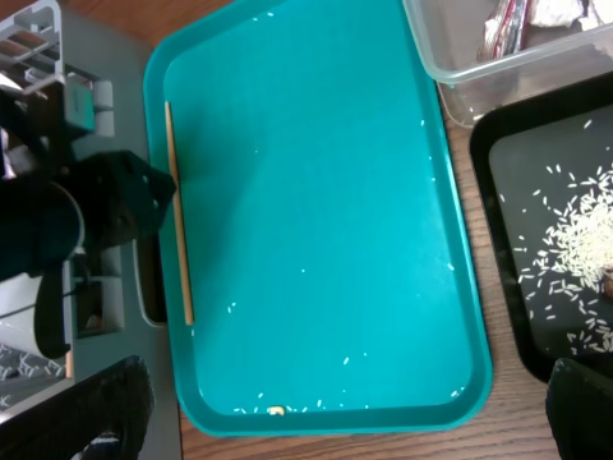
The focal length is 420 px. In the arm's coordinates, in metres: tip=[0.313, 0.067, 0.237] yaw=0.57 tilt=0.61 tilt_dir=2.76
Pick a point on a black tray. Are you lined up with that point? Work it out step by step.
Black tray: at (520, 141)
Going straight down, the gripper lands at: (465, 292)
Gap right in the picture: about 0.040 m
Gap up in the picture: about 0.113 m
Picture right, in the arm's axes = (cos(yaw), sin(yaw)) = (cos(0.57), sin(0.57)) = (0.842, 0.540)
Picture up, in the arm's axes = (-sin(yaw), cos(yaw)) = (-0.540, 0.842)
Move = gap right * picture right + gap up * picture up = 0.040 * (0.842, 0.540) + 0.113 * (-0.540, 0.842) = (-0.027, 0.117) m
Goal = tip + move = (0.313, 0.067) + (-0.027, 0.117) = (0.286, 0.184) m
Length of the move = sqrt((-0.027)^2 + 0.117^2) = 0.120 m
Lined up (within 0.02 m)? 0.120 >= 0.02, so no
